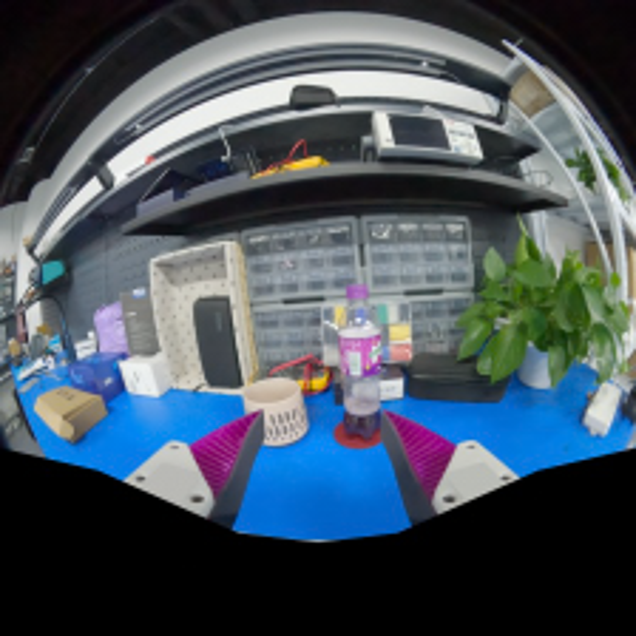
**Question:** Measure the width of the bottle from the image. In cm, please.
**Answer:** 5.0 centimeters

